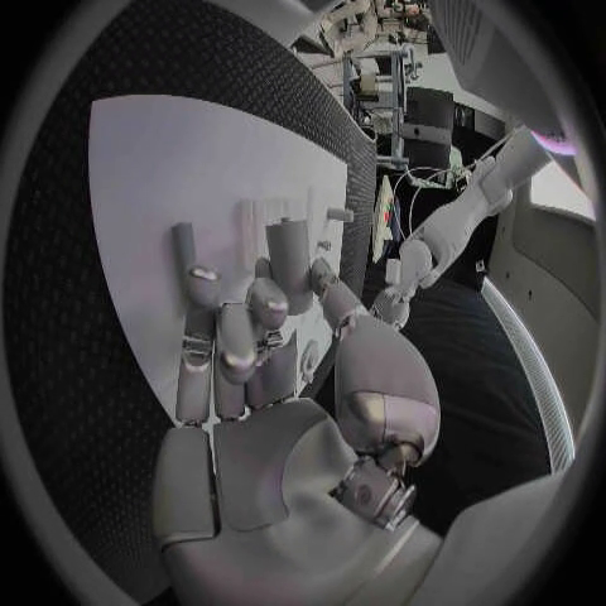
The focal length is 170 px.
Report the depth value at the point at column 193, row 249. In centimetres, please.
About 11.0 cm
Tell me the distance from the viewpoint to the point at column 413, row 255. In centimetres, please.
About 33.9 cm
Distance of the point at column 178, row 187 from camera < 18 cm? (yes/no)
Yes
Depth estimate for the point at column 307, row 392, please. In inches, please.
About 16.5 in
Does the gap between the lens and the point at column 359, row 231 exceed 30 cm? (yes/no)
Yes
